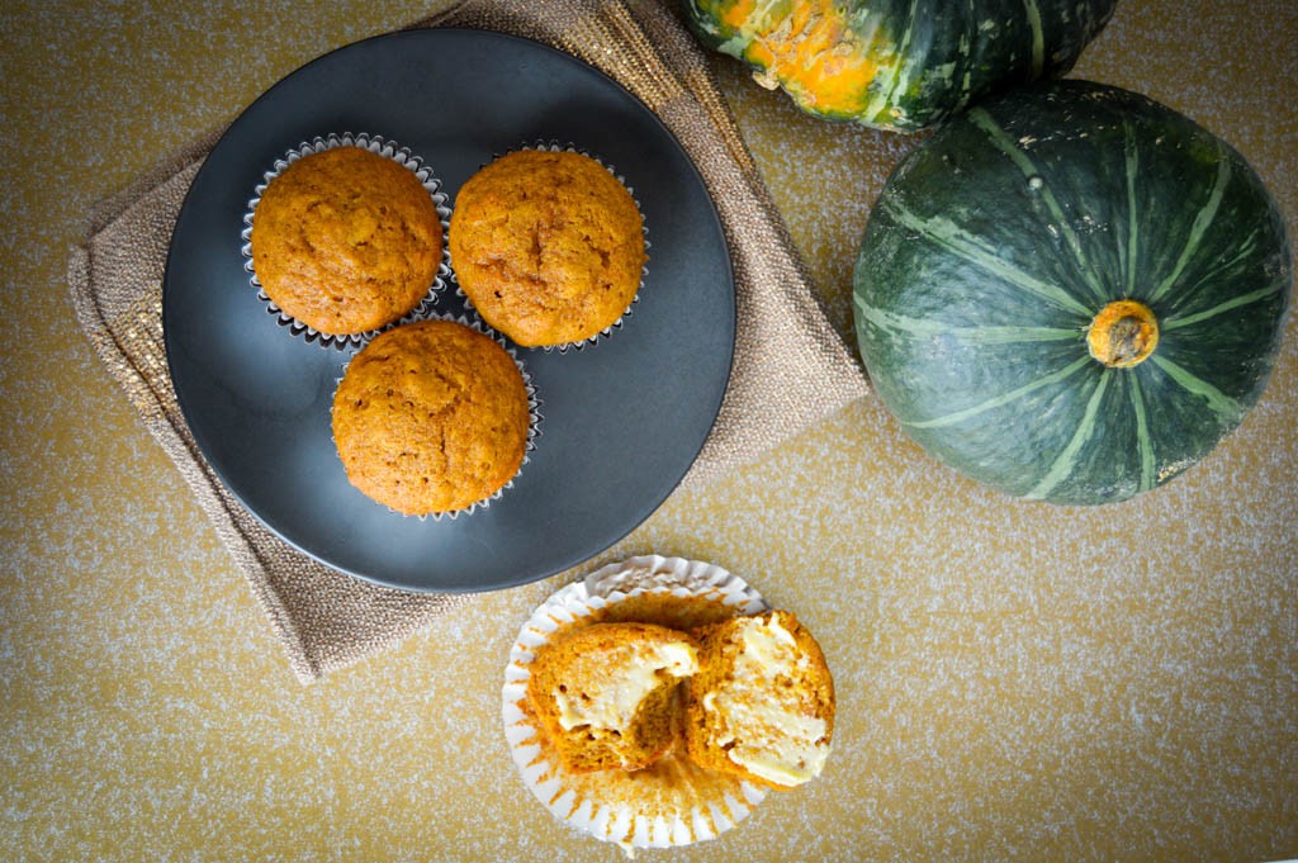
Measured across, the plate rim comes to 8.3 in.
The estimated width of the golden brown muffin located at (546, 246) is 2.6 in.
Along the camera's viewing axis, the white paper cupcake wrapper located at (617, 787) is 18.1 in out.
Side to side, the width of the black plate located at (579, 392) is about 8.2 in.
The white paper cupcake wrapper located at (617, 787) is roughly 4.2 in across.
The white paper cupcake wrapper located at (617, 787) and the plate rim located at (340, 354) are 7.9 in apart.
